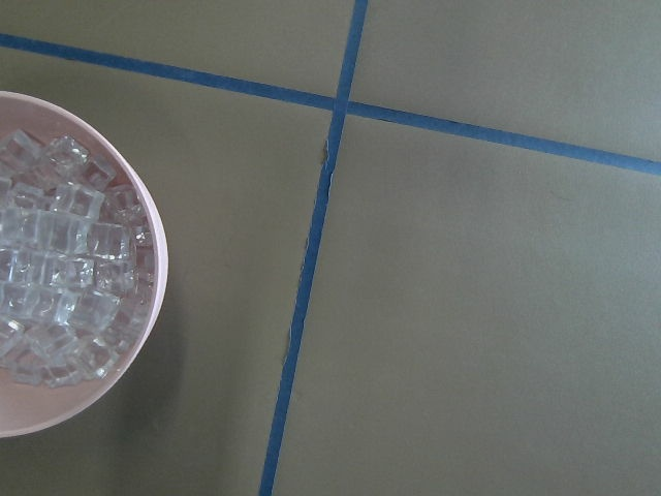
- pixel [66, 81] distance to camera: 36.9 centimetres.
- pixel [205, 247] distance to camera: 37.1 centimetres.
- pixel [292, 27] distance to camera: 37.1 centimetres.
